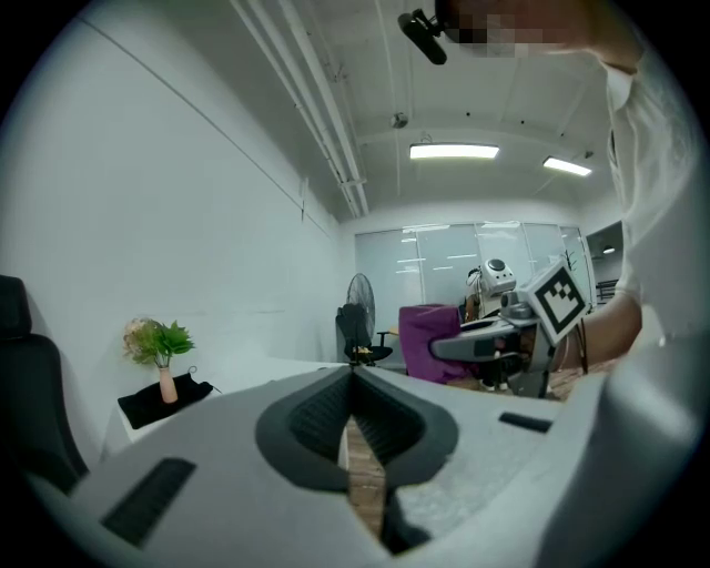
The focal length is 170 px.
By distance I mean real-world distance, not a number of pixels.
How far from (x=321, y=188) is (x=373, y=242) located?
1243mm

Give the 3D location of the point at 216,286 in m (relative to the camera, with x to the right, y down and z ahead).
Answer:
(-0.744, 0.013, 0.745)

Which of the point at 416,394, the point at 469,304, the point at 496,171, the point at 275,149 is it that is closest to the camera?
the point at 416,394

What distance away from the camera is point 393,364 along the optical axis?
2466 millimetres

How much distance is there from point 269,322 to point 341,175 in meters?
1.931

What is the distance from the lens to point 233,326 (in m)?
0.824

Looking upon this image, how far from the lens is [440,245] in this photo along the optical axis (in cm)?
260.8

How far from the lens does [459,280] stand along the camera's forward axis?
2.492 meters

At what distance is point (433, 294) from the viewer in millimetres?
2565

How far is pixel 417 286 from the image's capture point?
263.7 centimetres

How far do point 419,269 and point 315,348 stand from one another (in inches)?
78.72

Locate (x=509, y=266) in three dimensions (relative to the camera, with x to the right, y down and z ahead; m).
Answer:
(2.669, -0.305, 2.294)

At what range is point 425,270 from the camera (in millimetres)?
2630

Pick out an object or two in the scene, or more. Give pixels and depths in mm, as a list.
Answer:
- cloth (427, 338): 183 mm

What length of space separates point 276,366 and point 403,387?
1015 mm

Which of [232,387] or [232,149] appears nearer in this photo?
[232,387]

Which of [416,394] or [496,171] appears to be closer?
[416,394]

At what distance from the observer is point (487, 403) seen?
0.052 meters
